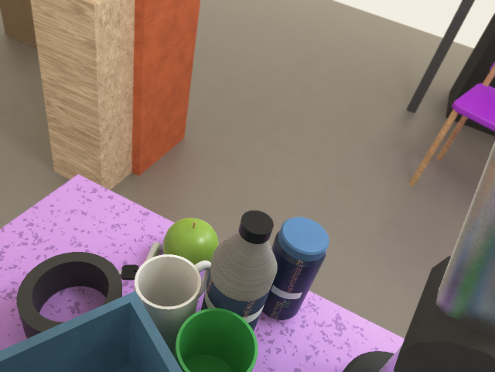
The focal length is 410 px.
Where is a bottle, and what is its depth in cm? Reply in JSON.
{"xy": [243, 269], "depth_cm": 37.9}
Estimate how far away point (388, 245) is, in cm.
170.1
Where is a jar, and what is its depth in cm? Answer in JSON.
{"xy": [295, 265], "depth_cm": 44.3}
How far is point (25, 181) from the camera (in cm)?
156.9
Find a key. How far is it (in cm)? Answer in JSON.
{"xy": [128, 272], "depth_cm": 52.2}
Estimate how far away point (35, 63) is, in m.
2.22
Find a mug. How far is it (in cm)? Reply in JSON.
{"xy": [170, 290], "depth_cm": 47.3}
